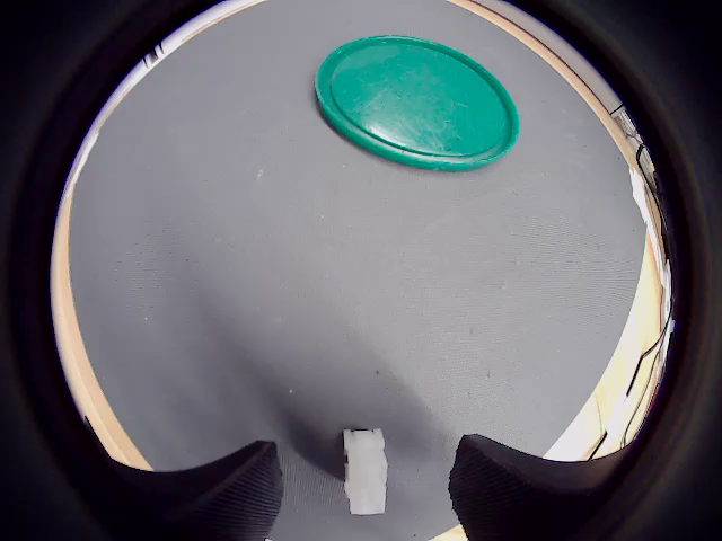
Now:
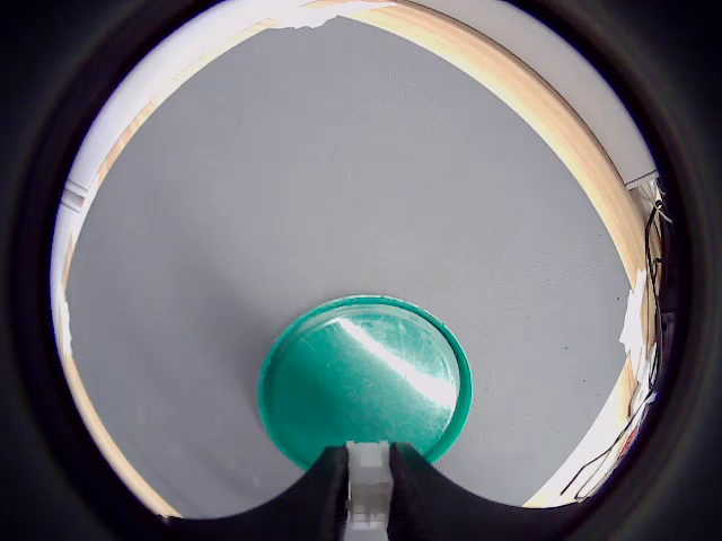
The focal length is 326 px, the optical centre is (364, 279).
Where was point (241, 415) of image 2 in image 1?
[288, 90]
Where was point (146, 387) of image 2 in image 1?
[176, 109]
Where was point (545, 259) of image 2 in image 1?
[545, 84]
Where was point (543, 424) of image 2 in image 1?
[595, 202]
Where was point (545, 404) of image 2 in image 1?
[587, 178]
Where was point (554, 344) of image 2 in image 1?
[572, 132]
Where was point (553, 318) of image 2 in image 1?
[564, 115]
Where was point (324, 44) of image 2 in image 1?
out of view
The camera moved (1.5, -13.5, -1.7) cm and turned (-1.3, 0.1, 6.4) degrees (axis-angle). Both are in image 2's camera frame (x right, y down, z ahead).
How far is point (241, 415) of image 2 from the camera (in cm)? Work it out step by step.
In image 1: (288, 90)
Lens distortion: too large to triangulate
Depth by eye ~ 11.7 cm
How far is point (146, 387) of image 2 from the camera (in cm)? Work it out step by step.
In image 1: (176, 109)
Lens distortion: too large to triangulate
Depth by eye ~ 11.4 cm
